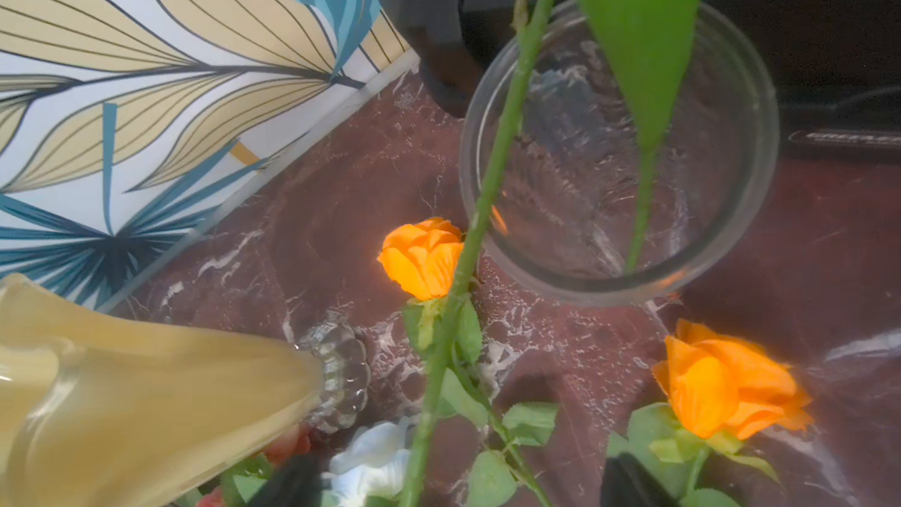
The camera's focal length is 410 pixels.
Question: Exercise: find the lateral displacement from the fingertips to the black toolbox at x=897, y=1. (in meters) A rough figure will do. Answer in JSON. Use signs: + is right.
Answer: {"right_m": 0.12}

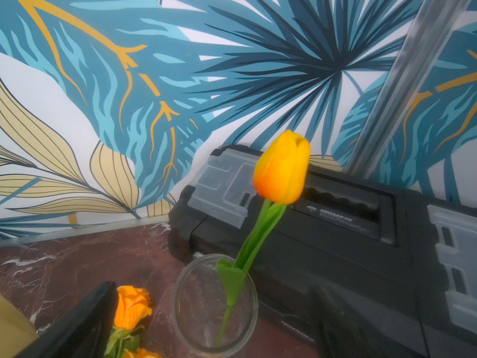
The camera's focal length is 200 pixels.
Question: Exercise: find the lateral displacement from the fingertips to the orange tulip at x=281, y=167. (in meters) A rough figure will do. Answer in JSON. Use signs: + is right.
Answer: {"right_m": 0.04}

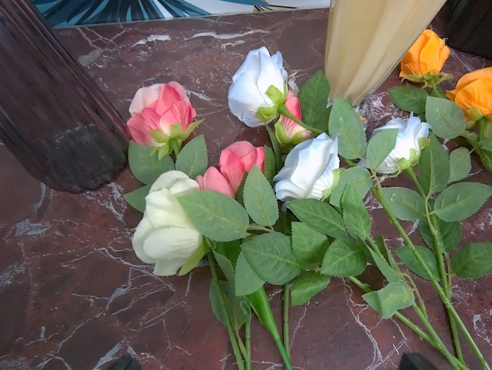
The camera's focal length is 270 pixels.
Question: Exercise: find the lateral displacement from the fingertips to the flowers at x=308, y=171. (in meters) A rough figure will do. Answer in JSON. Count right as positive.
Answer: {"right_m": 0.04}

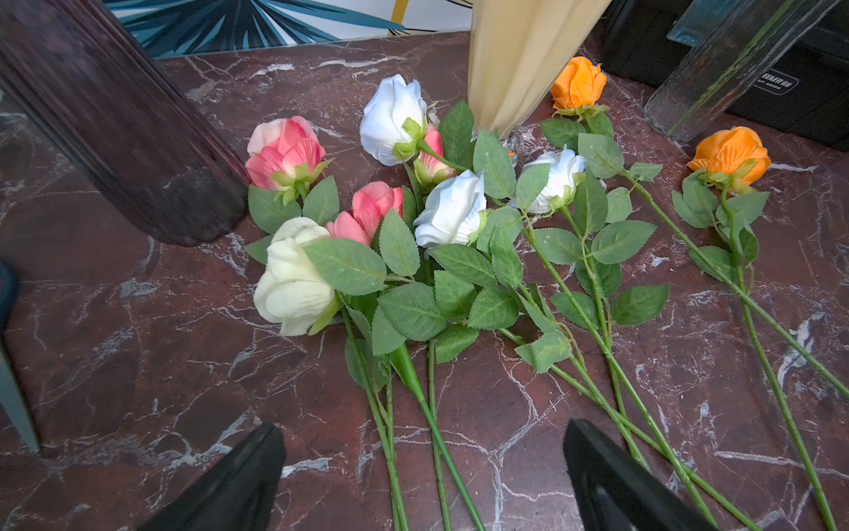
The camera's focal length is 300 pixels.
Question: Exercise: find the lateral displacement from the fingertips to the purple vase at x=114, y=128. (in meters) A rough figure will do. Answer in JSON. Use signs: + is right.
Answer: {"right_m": -0.19}

